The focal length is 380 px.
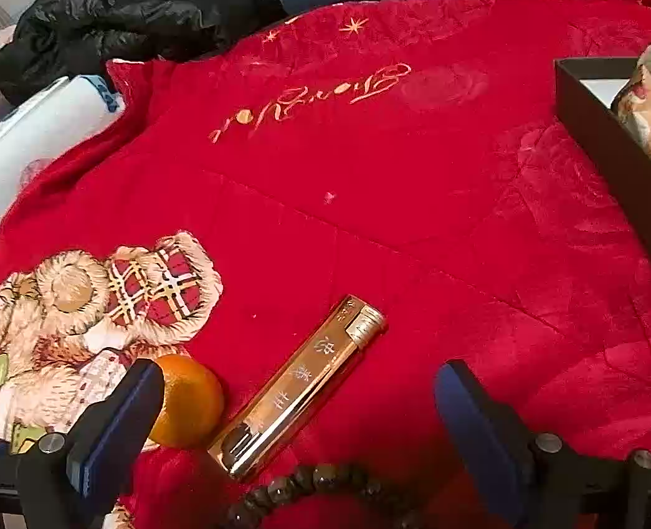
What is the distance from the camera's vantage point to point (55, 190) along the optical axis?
31.4cm

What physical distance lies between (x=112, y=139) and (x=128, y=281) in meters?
0.247

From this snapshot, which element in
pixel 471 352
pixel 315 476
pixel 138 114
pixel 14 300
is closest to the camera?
pixel 315 476

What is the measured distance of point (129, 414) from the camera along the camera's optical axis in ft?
0.271

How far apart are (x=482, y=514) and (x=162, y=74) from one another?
2.047 feet

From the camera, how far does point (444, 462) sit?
0.352 feet

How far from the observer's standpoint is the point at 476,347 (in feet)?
0.429

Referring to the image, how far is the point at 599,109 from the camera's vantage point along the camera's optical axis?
14.7cm

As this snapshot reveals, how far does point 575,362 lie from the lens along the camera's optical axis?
0.375 ft

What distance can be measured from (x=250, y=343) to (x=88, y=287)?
13.4 cm

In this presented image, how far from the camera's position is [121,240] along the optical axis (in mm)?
240

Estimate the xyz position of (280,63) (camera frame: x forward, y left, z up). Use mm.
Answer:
(409, 50, 238)

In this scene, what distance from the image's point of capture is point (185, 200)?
24.8 cm

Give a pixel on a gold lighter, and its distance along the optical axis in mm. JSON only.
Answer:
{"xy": [299, 390], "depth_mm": 128}

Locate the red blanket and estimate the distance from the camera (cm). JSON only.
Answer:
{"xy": [424, 185], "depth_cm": 19.6}

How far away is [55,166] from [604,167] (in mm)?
459

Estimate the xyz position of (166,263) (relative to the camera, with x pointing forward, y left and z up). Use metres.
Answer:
(0.208, 0.091, 0.001)

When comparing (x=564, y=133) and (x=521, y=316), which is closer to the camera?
(x=521, y=316)

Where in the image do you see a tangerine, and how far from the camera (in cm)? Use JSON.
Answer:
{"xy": [187, 400], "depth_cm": 12.6}

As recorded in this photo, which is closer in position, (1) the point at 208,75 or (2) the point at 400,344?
(2) the point at 400,344

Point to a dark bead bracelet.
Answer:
(318, 521)
